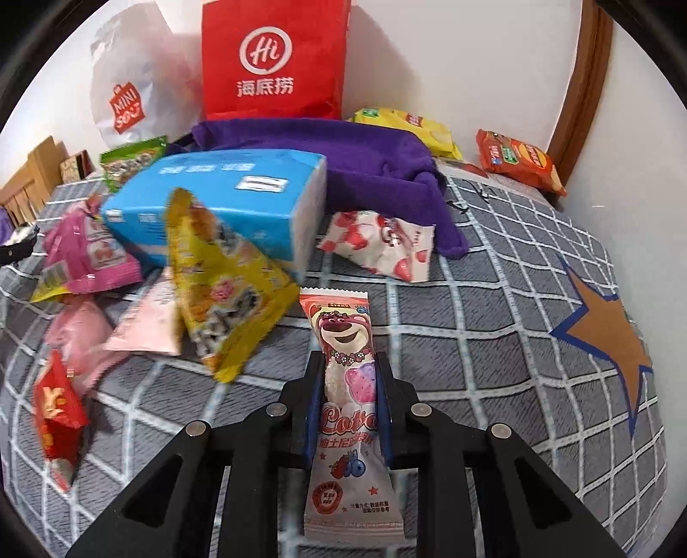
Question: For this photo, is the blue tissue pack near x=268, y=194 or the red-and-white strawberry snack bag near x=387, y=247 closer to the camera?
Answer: blue tissue pack

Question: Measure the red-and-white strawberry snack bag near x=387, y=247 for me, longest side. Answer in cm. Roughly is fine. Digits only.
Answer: 7

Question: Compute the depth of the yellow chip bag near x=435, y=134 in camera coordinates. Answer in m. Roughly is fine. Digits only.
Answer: 0.35

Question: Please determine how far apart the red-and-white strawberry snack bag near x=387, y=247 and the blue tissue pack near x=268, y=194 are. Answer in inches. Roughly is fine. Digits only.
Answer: 3

